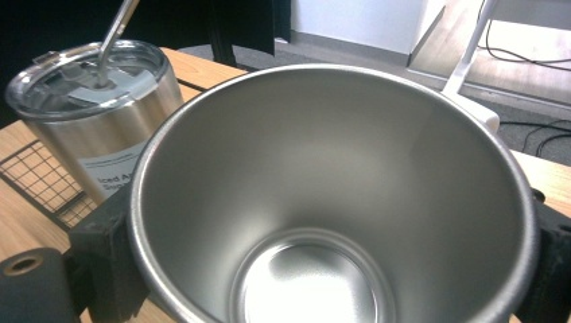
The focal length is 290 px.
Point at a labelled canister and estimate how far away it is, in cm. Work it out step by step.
Location: (93, 121)
Edges: (48, 149), (160, 51)
Size in pixels = √((160 − 48)² + (149 − 51)²) = 149 px
Actual size ≈ 8.5 cm
Depth = focal length × actual size ÷ size in pixels = 290 × 8.5 ÷ 149 = 16.5 cm
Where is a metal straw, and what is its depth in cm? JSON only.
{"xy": [105, 49], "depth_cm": 16.6}
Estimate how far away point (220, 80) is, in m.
0.474
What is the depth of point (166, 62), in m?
0.178
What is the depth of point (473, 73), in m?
1.590
